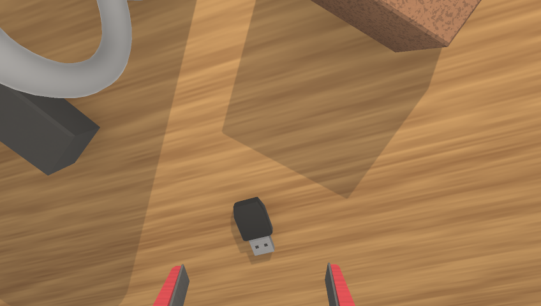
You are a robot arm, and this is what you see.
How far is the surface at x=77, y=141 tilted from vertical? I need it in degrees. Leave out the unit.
0
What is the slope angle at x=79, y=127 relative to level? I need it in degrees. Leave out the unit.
90
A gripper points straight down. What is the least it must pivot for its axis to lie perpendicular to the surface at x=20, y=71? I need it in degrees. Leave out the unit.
70
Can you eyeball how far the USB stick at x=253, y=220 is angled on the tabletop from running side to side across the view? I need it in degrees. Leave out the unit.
72
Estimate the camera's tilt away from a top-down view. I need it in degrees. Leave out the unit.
19
